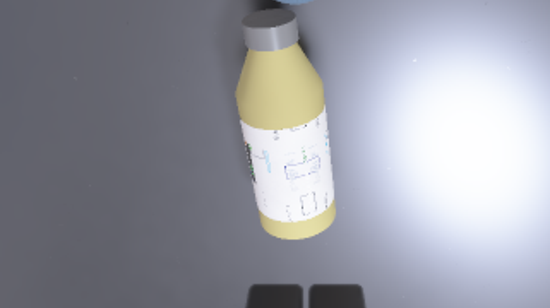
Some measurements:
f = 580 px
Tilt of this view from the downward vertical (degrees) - 33 degrees
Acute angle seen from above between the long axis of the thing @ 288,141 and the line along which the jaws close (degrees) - 84 degrees
